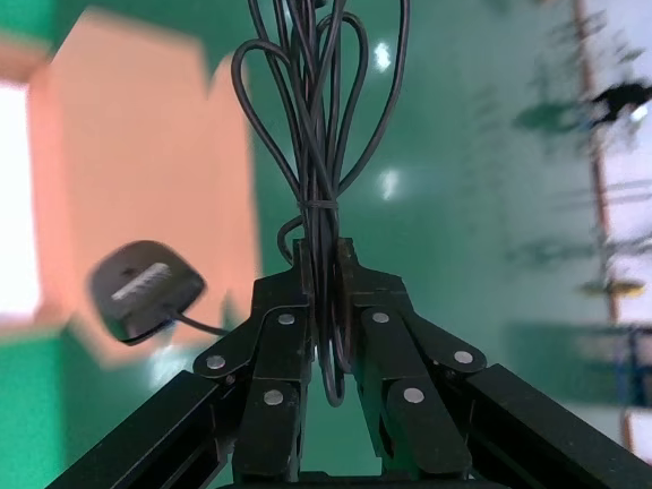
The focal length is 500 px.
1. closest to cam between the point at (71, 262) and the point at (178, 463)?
point at (178, 463)
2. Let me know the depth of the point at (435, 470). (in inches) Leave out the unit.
2.9
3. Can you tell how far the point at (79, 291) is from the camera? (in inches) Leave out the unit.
16.0
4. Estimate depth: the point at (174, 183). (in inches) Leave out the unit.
19.2
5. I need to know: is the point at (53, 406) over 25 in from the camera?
no
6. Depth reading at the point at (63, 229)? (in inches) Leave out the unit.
15.8
